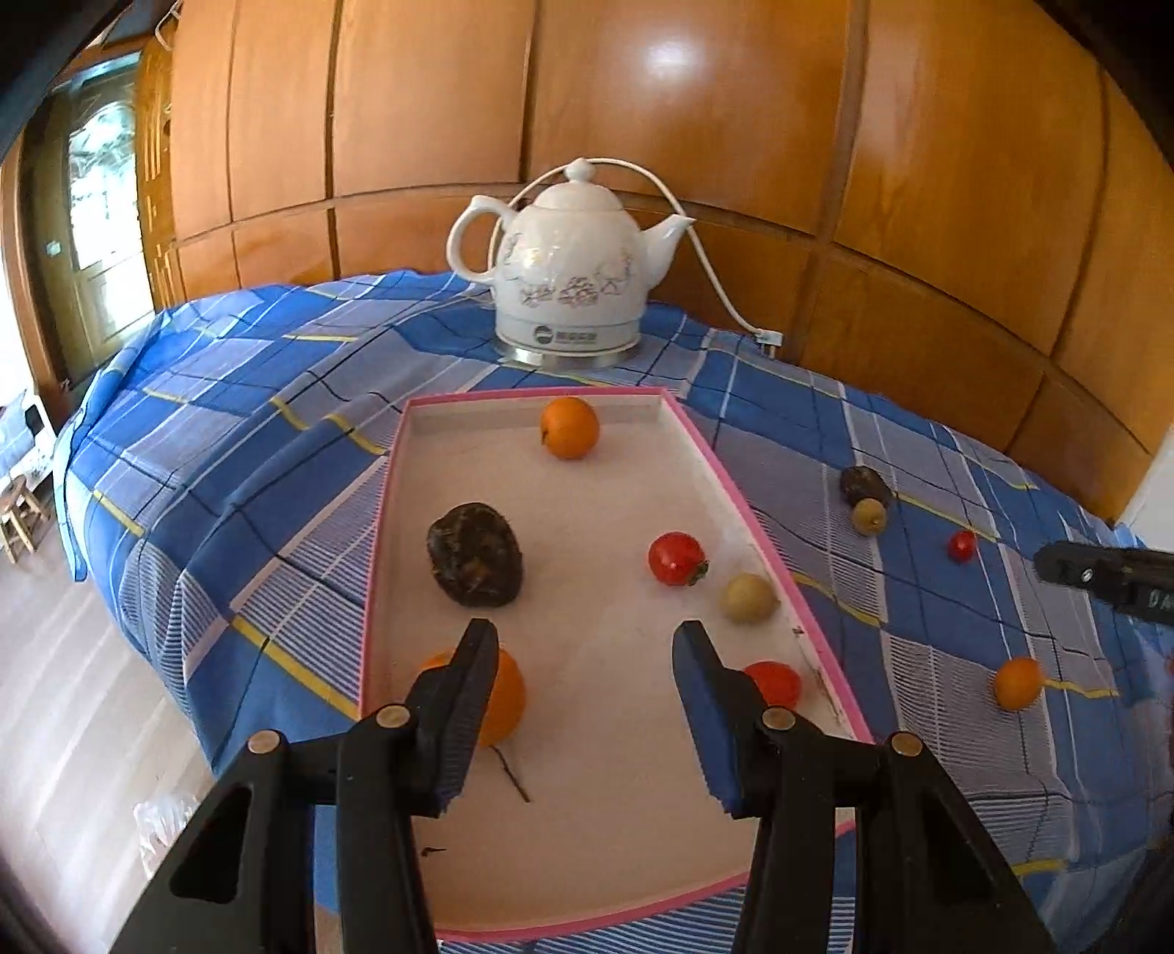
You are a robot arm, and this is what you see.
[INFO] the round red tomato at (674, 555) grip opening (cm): 2.7
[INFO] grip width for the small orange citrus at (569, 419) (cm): 3.6
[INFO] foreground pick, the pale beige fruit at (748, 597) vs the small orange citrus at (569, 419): pale beige fruit
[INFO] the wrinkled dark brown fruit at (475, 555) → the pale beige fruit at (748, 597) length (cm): 12.6
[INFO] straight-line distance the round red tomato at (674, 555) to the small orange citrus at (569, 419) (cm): 11.3
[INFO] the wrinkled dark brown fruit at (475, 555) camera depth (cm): 19.1
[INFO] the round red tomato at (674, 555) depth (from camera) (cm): 21.2
